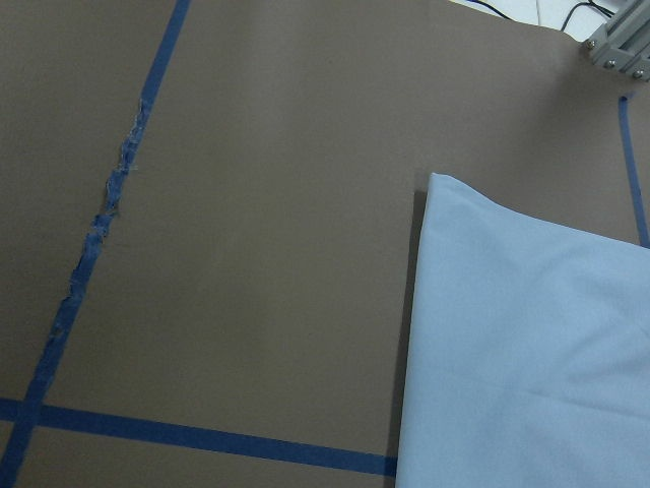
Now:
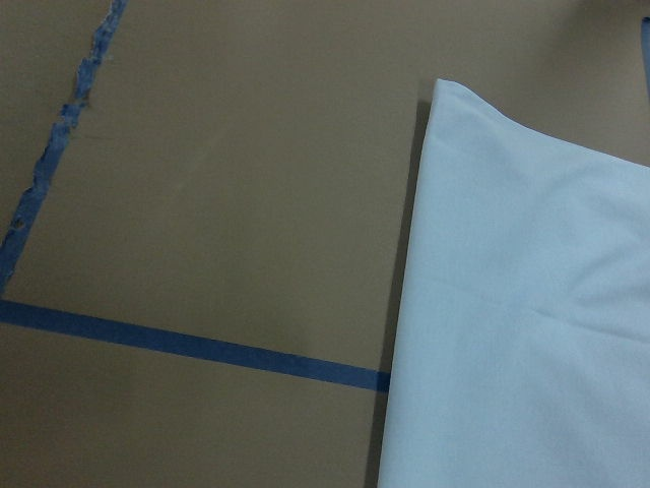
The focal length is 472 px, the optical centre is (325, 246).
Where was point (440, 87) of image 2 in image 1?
[434, 181]
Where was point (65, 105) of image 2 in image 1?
[97, 215]
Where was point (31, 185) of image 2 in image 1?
[69, 294]
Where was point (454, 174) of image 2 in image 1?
[449, 262]
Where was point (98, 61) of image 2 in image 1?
[125, 172]
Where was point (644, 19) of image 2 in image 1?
[621, 98]
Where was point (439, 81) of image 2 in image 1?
[433, 175]
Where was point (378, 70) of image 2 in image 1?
[377, 165]
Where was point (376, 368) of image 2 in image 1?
[383, 453]
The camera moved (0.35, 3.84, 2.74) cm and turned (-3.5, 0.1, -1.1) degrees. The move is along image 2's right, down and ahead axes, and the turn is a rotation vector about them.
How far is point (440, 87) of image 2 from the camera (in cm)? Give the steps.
Match in image 1: (434, 181)
Lens distortion: small
Corrected for the turn = (434, 181) rotated by (3.5, -0.1, 1.1) degrees = (436, 153)
Parallax in y = 153 − 87 = 66 px
Pixels from centre = 153 − 246 = -93 px
Depth = (focal length × move down − pixels from centre × move ahead) / parallax = (472 × 3.84 − (-93) × 2.74) / 66 = (1812.48 − (-254.82)) / 66 = 2067.3 / 66 = 31.3 cm
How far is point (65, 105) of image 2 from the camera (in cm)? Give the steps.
Match in image 1: (97, 215)
Lens distortion: small
Corrected for the turn = (97, 215) rotated by (3.5, -0.1, 1.1) degrees = (95, 181)
Parallax in y = 181 − 105 = 76 px
Pixels from centre = 181 − 246 = -65 px
Depth = (focal length × move down − pixels from centre × move ahead) / parallax = (472 × 3.84 − (-65) × 2.74) / 76 = (1812.48 − (-178.1)) / 76 = 1990.58 / 76 = 26.2 cm
